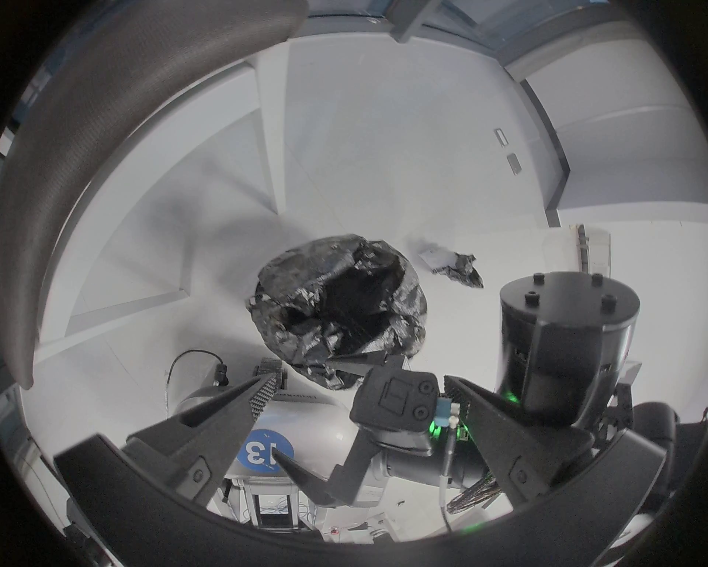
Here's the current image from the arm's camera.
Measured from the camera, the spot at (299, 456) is two hundred sixty-two millimetres away.
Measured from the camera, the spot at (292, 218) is four hundred fifty-nine millimetres away.
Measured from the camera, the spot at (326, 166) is four hundred seventy-four millimetres away.
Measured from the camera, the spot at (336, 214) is four hundred ninety-six millimetres away.
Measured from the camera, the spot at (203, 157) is three hundred sixty-two millimetres away.
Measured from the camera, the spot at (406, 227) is five hundred sixty-five millimetres away.
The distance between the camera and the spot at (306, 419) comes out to two hundred ninety millimetres.
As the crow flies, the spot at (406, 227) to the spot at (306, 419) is five hundred fifty-four millimetres.
